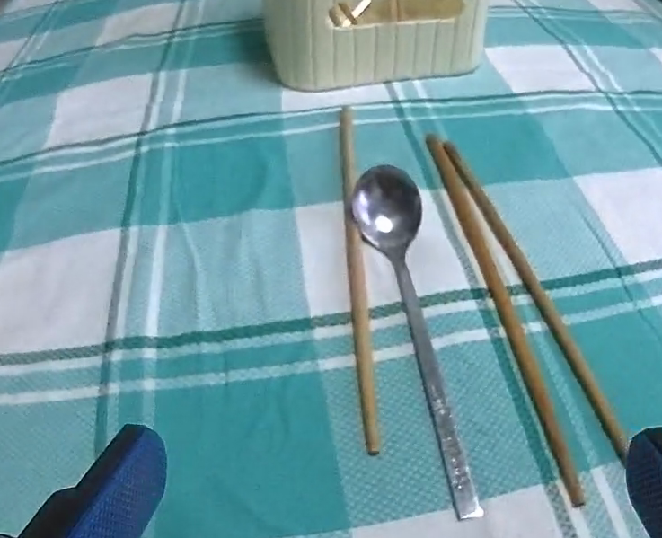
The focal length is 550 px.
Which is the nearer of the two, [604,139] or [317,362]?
[317,362]

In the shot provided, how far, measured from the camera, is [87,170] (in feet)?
1.090

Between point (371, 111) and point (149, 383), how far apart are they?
0.229m

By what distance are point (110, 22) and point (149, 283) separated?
1.225ft

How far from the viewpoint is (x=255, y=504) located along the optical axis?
193 mm

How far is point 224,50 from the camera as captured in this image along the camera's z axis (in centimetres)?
43.3

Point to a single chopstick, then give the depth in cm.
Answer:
(357, 280), 26.4 cm

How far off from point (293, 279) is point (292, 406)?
0.068 m

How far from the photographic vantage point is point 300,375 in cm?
23.1

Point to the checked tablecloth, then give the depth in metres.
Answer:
[37, 236], 0.294 metres

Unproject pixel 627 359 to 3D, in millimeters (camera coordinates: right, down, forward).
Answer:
(135, 42, 227)

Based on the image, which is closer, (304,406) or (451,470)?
(451,470)

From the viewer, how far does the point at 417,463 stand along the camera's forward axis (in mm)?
202

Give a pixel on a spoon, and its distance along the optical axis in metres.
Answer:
(416, 326), 0.242 metres

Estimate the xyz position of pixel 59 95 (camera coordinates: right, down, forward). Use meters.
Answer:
(-0.226, -0.140, 0.402)

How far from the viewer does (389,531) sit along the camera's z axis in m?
0.184

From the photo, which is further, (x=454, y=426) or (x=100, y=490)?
(x=454, y=426)

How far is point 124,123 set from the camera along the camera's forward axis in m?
0.366

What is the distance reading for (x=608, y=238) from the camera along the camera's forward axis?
0.280 meters

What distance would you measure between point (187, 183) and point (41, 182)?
0.107 metres
